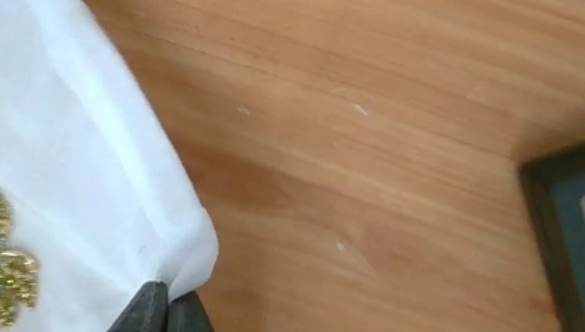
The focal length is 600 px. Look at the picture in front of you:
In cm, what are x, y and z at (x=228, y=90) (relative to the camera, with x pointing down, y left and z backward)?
(-2.1, 1.9, -17.0)

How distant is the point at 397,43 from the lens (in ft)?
0.56

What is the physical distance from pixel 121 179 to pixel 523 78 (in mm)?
113

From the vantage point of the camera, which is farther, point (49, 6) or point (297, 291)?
point (297, 291)

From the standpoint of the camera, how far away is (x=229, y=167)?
175 mm

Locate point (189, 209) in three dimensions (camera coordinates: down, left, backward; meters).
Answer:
(0.012, 0.028, -0.159)

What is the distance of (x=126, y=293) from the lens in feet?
0.55

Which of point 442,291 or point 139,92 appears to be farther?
point 442,291

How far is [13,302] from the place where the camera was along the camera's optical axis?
6.52 inches

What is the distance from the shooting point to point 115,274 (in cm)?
16.7

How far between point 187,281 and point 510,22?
4.27 inches

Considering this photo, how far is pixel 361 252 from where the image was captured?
0.598 ft

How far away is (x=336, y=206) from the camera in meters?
0.18

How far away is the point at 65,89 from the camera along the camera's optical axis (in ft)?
0.53

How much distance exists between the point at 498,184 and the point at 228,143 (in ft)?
0.25

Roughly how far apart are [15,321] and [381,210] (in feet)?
0.38

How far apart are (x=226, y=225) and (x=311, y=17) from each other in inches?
2.50

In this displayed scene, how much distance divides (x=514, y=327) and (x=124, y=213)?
12.3cm

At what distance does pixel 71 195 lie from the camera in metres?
0.16

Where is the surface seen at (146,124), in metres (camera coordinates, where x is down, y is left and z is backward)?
(-0.011, 0.040, -0.158)
